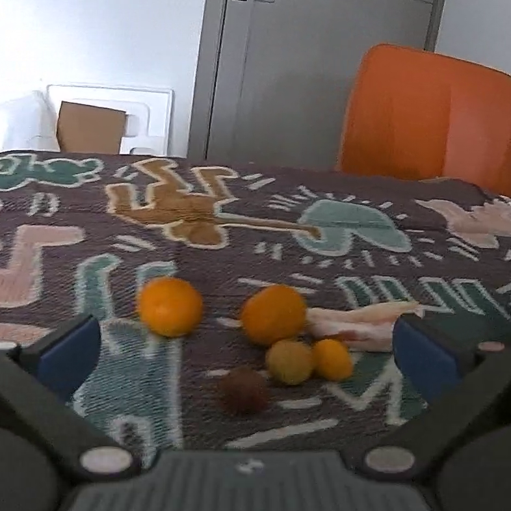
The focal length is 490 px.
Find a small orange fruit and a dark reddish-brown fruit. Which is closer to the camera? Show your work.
Small orange fruit: pixel (333, 358), depth ≈ 26.3 cm
Dark reddish-brown fruit: pixel (246, 392), depth ≈ 23.5 cm
Depths: 23.5 < 26.3
Closer to the camera: dark reddish-brown fruit
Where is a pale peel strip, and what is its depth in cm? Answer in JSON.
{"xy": [360, 314], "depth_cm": 30.8}
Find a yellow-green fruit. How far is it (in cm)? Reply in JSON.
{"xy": [290, 360], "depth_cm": 25.4}
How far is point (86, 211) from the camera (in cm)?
40.3
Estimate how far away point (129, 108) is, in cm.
165.5
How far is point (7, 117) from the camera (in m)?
1.438
